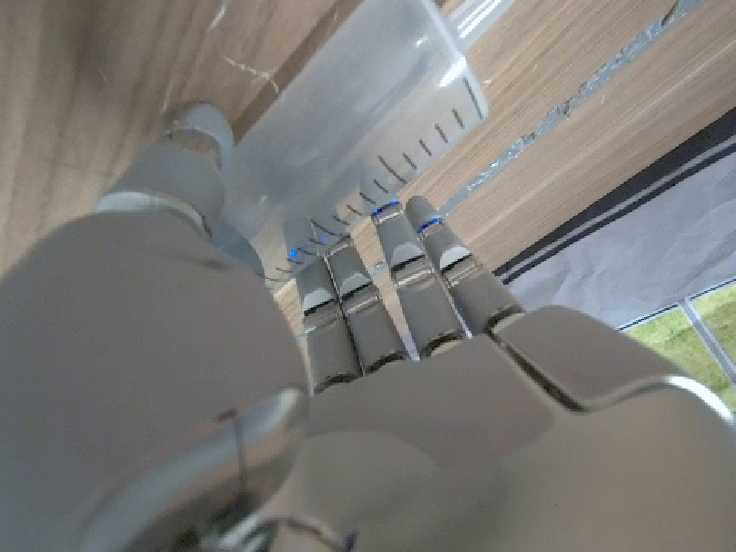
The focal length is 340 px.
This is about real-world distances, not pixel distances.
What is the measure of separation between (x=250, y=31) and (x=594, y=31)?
165mm

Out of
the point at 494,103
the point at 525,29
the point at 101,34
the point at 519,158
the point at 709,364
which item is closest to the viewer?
the point at 101,34

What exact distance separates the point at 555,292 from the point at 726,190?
0.617 feet

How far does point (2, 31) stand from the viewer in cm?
8.7

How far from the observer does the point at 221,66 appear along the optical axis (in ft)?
0.369

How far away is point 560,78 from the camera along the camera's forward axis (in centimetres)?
18.7

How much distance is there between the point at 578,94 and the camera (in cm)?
20.6

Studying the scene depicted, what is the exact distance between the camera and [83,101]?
0.106m

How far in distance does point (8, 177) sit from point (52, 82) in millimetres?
38

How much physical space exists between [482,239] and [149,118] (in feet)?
1.009

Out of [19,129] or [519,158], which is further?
[519,158]

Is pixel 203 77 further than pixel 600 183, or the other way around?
pixel 600 183

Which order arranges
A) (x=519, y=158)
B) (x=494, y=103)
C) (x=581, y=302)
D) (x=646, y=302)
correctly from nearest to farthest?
(x=494, y=103), (x=519, y=158), (x=646, y=302), (x=581, y=302)

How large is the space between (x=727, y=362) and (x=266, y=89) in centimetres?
46.5

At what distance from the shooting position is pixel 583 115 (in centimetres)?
23.2

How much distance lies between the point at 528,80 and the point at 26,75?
0.197 meters

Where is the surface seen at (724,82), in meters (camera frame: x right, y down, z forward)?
(0.304, -0.151, 0.284)

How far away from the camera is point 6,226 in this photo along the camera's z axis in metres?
0.129

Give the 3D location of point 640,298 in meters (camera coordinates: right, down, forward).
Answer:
(0.313, 0.024, 0.381)

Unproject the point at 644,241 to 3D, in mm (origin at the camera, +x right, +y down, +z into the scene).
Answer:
(320, -36, 384)

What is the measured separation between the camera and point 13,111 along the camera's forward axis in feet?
0.331

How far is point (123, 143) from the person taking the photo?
0.121m

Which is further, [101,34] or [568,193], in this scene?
[568,193]
